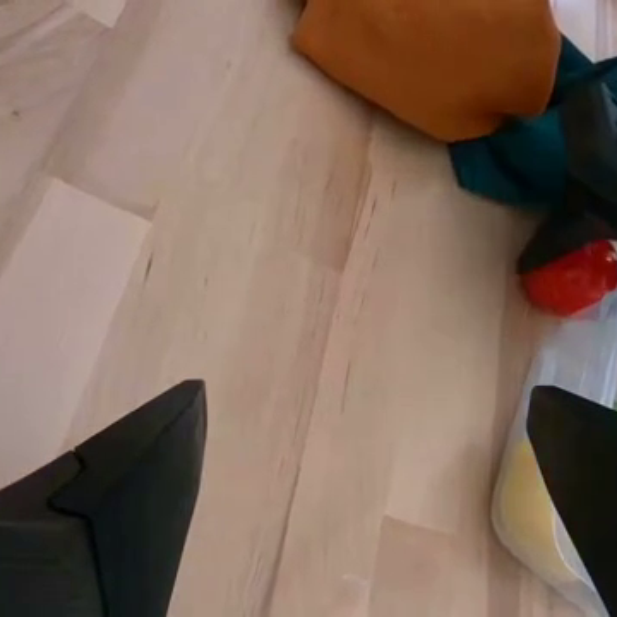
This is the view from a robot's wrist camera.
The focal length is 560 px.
What is the projected distance from the fingertips to the orange cloth seen at (448, 60) along the approach direction?
A: 22.3 centimetres
B: 35.2 centimetres
A
Check whether the red tomato seen at (569, 283) lies right of the TCP.
A: Yes
B: No
A
how far do the fingers have to go forward to get to the red tomato seen at (569, 283)
A: 13.6 centimetres
B: 21.7 centimetres
B
Is the gripper lined up with the teal cloth seen at (509, 163) to within 5 centimetres?
A: Yes
B: No
B
Tell me whether the jaws would still fall short of the teal cloth seen at (509, 163) once pushed 50 centimetres along their axis.
A: No
B: Yes
A
Sideways move to line up with the orange cloth seen at (448, 60), please.
A: 5.8 centimetres left
B: 5.8 centimetres right
B
